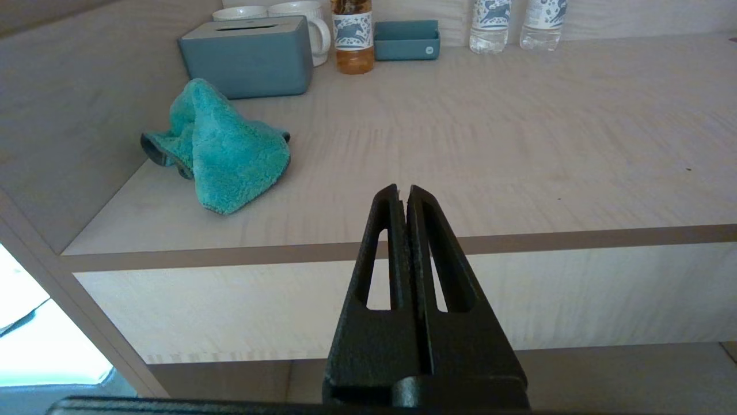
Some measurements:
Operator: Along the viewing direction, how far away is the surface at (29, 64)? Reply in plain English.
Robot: Roughly 28.9 cm from the viewpoint.
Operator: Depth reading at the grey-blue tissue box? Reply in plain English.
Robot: Estimated at 50.1 cm.
